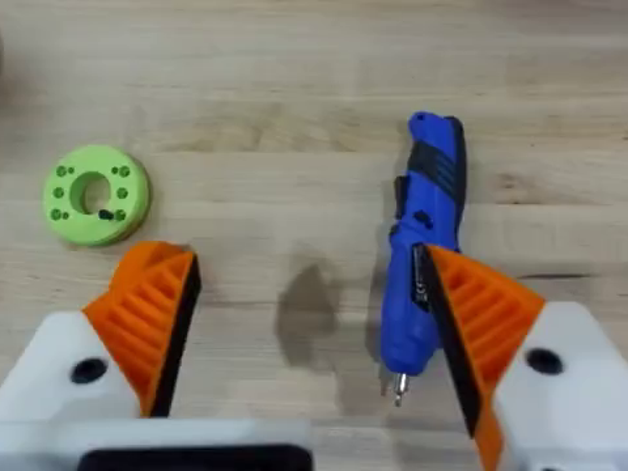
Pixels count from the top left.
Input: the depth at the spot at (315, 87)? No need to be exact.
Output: Around 17 in.
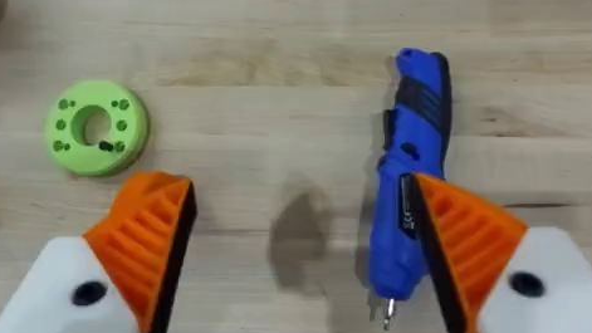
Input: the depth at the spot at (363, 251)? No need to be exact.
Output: Around 15 in.
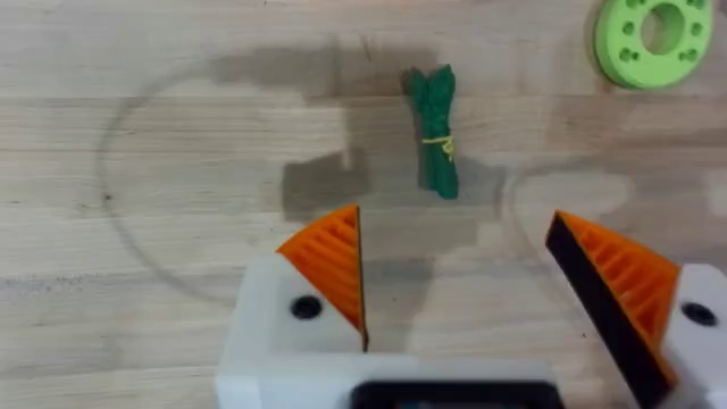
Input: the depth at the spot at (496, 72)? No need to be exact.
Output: Around 13 in.
